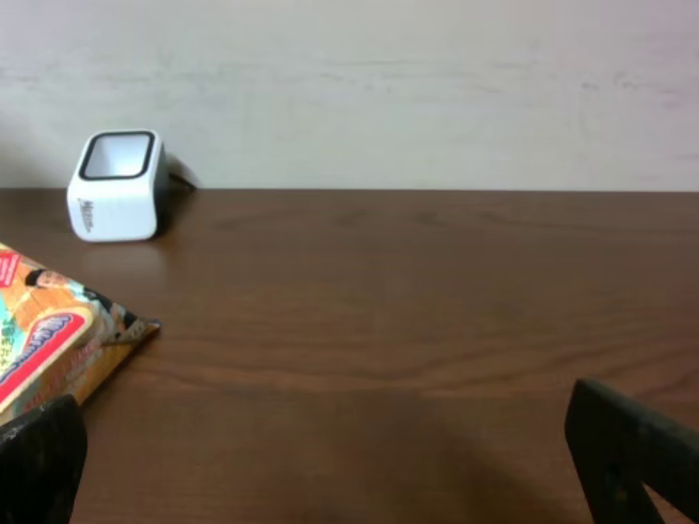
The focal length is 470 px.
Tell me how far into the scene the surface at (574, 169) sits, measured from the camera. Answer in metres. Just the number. 0.596
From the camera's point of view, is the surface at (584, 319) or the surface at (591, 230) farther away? surface at (591, 230)
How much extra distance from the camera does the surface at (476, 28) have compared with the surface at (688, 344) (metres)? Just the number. 0.144
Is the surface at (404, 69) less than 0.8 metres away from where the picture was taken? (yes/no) yes
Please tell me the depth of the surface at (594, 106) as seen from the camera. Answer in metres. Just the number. 0.555
